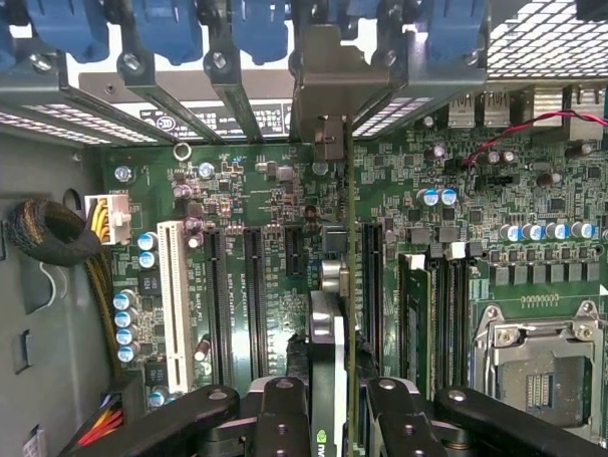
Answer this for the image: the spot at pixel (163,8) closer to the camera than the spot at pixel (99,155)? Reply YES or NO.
YES
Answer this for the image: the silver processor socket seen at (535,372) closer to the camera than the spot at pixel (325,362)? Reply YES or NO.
NO
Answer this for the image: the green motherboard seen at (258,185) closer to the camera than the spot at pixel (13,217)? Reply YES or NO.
NO
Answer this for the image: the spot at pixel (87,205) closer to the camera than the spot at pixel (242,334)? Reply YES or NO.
YES
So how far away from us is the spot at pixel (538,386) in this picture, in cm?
22.1 centimeters
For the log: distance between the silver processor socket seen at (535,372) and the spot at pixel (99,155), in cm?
26.4 centimeters
